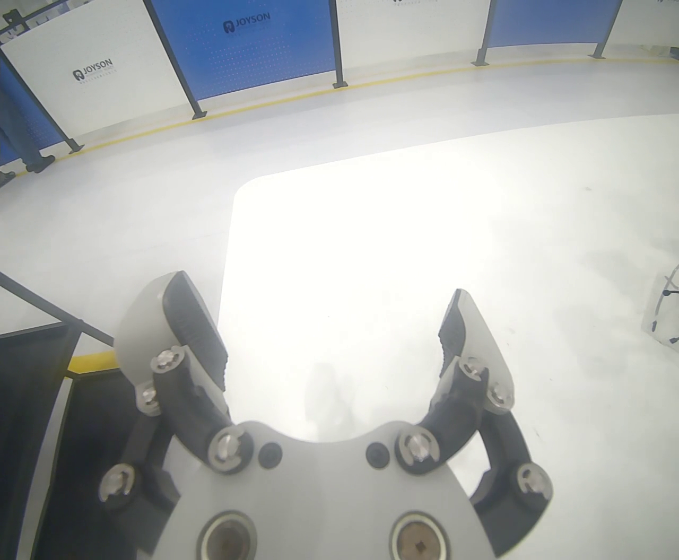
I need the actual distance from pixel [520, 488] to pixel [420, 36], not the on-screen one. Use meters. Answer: about 3.329 m
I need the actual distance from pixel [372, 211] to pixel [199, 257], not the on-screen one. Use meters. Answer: about 1.323 m
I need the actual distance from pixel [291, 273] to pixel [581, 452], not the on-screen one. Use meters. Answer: about 0.314 m
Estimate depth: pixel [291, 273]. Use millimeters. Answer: about 317 mm
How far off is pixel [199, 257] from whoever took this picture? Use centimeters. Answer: about 141.7 cm
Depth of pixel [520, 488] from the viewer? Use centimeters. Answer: about 5.8 cm
